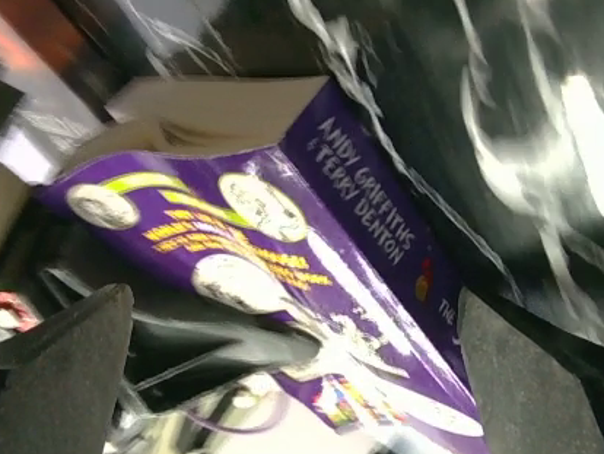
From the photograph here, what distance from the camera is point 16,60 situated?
0.737ft

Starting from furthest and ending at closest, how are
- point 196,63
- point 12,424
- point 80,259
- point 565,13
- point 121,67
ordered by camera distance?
point 121,67 → point 80,259 → point 196,63 → point 12,424 → point 565,13

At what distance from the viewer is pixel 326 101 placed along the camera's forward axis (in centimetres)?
11.6

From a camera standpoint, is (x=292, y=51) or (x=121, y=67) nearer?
(x=292, y=51)

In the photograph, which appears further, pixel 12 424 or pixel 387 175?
pixel 387 175

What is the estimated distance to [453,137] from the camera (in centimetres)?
10.4

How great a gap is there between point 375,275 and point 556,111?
58mm

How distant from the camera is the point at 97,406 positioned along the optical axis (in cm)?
12.4

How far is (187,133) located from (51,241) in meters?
0.09

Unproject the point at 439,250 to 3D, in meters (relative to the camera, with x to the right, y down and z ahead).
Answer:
(0.034, 0.006, 0.143)

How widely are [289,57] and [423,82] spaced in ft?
0.12

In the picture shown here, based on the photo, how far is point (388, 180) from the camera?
0.13 m

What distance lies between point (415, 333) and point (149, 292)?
113mm

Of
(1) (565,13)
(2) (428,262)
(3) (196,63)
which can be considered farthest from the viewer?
(3) (196,63)

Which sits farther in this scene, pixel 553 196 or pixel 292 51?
pixel 292 51

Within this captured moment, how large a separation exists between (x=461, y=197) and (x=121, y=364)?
0.298ft

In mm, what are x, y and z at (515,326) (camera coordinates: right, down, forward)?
(42, 19, 111)

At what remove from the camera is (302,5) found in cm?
10.4

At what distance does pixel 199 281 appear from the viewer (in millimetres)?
211

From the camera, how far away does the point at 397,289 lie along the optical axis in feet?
0.43

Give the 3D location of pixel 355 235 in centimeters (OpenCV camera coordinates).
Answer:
(1.1, 0.2, 12.3)

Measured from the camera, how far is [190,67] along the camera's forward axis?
170 millimetres

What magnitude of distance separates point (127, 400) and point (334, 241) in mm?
156
